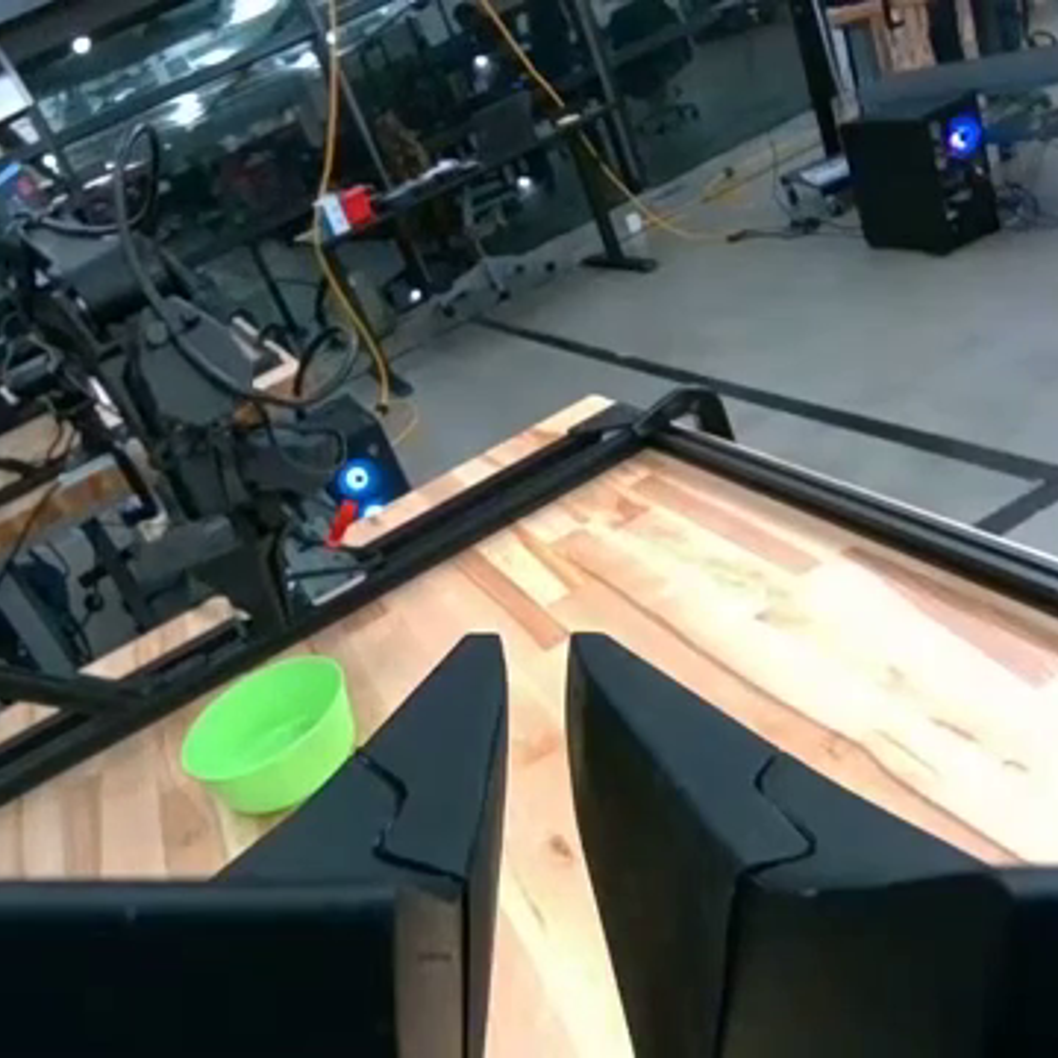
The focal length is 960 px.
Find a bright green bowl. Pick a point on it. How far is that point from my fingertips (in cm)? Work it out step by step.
Where the fingertips would meet: at (554, 684), depth ≈ 10.9 cm
Bright green bowl: at (283, 706), depth ≈ 67.6 cm
Forward = object depth - fingertip depth = 67.6 - 10.9 = 56.7 cm
Right of the fingertips ≈ -13.6 cm
Down from the fingertips ≈ 11.2 cm
Distance = sqrt(forward^2 + right^2 + down^2) = sqrt(56.7^2 + (-13.6)^2 + 11.2^2) = 59.4 cm
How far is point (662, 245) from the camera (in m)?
4.76
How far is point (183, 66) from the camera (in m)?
4.17
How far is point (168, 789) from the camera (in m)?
0.69
